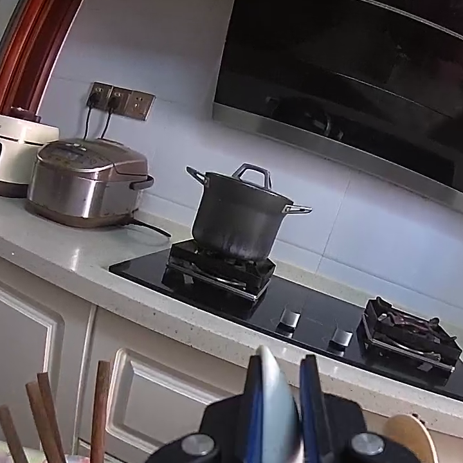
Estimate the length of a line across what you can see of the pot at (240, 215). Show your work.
True size ~ 25.8 cm
Edges: (197, 215), (311, 208)
Size in pixels = sqrt((311 - 197)**2 + (215 - 208)**2) = 114 px
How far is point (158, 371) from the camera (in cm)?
66.3
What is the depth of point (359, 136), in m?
0.99
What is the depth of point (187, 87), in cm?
113.4
